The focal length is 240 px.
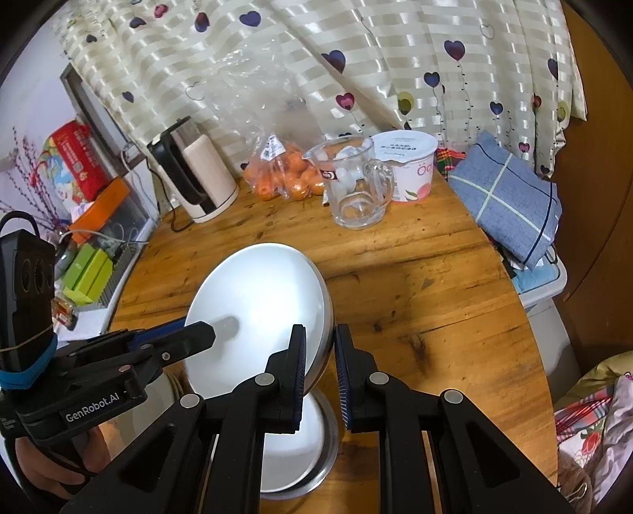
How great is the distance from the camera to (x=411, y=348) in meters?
0.221

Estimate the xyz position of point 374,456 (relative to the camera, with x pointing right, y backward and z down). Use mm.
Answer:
(52, -166, 170)

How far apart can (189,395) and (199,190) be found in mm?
480

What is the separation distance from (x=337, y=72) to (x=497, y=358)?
0.602 m

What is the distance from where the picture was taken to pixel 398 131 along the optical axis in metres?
0.344

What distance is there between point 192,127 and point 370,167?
41.5 cm

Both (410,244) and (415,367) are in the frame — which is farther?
(410,244)

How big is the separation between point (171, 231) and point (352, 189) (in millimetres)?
527

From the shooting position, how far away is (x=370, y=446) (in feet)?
0.568

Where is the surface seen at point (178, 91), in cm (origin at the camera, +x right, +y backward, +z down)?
(-32.8, -39.4, -42.4)

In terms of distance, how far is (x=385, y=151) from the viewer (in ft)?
1.032

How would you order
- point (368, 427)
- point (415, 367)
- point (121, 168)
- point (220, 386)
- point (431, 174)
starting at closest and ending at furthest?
point (368, 427) < point (220, 386) < point (415, 367) < point (431, 174) < point (121, 168)

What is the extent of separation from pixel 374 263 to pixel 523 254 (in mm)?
463

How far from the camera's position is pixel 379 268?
294 millimetres

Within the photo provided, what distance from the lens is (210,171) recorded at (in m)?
0.471

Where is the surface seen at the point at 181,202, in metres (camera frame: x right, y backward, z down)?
(-0.321, -0.503, -0.157)

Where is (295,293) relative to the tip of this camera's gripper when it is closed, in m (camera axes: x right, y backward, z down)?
(-0.015, -0.033, -0.019)

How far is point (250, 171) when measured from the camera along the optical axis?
48.1 cm

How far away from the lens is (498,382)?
0.164 m

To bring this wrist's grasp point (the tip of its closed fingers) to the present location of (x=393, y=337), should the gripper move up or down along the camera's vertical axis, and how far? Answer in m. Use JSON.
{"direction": "down", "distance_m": 0.035}

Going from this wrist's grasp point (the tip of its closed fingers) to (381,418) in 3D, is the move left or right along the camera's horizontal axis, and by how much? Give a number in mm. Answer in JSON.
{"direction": "right", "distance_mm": 20}

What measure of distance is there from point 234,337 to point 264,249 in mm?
69

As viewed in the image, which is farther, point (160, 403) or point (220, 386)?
point (160, 403)

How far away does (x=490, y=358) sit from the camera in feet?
0.596

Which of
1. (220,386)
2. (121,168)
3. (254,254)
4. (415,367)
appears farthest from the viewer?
(121,168)

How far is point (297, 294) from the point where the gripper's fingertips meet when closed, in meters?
0.040

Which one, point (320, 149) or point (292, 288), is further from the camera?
point (320, 149)
